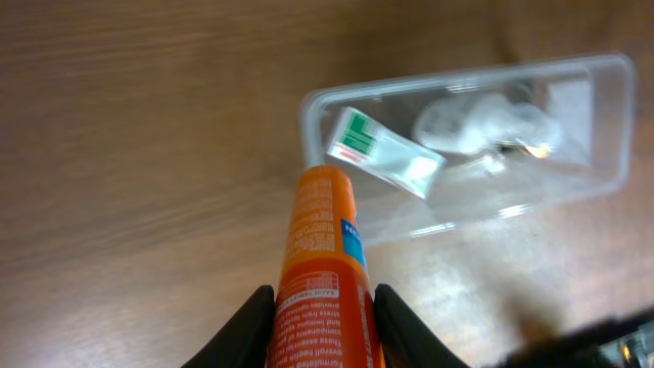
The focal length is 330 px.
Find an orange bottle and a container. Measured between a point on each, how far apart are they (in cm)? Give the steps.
Orange bottle: pixel (325, 330), depth ≈ 7.1 cm
Container: pixel (496, 184), depth ≈ 42.0 cm
Gap in the image plane ≈ 21.6 cm
Depth gap = 42.0 - 7.1 = 34.9 cm
Straight-line distance = sqrt(gap in the image plane^2 + depth gap^2) = sqrt(21.6^2 + 34.9^2) = 41.0 cm
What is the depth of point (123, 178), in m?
0.322
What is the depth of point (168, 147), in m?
0.326
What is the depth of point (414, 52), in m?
0.363
